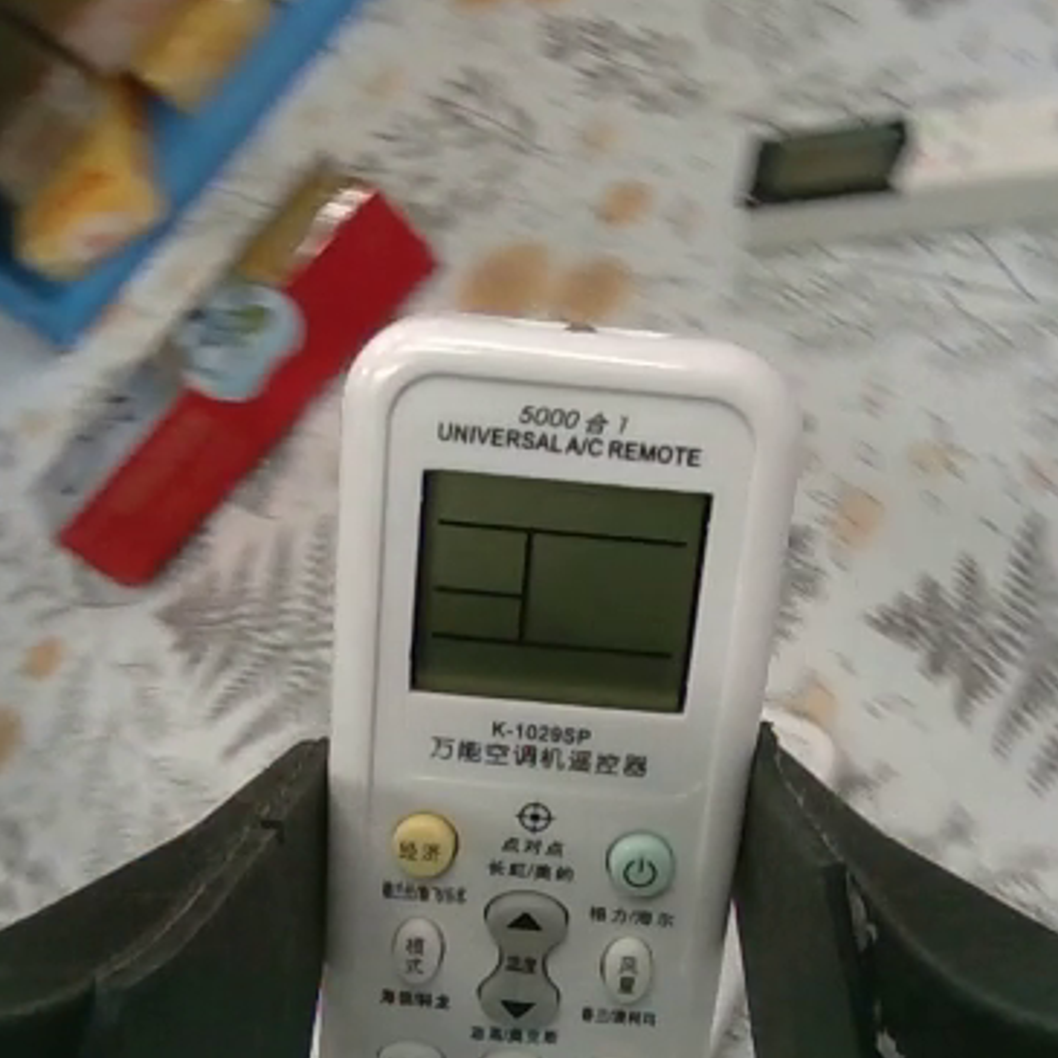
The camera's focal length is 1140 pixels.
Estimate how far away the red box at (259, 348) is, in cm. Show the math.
Real size ≈ 18.1 cm
Edge pixels: (76, 552), (390, 203)
Size in the image = sqrt((390 - 76)^2 + (552 - 203)^2) = 469 px
Depth = focal length * real size / size in the image = 1140 * 18.1 / 469 = 44.0 cm
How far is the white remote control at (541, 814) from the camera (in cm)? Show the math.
Real size ≈ 4.6 cm
Edge pixels: (331, 806), (739, 822)
Size in the image = sqrt((739 - 331)^2 + (822 - 806)^2) = 408 px
Depth = focal length * real size / size in the image = 1140 * 4.6 / 408 = 12.9 cm
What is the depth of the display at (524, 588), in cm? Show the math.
Real size ≈ 3.0 cm
Edge pixels: (418, 579), (695, 604)
Size in the image = sqrt((695 - 418)^2 + (604 - 579)^2) = 278 px
Depth = focal length * real size / size in the image = 1140 * 3.0 / 278 = 12.3 cm
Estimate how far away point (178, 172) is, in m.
0.555
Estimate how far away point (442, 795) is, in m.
0.128
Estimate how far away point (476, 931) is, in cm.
13.1
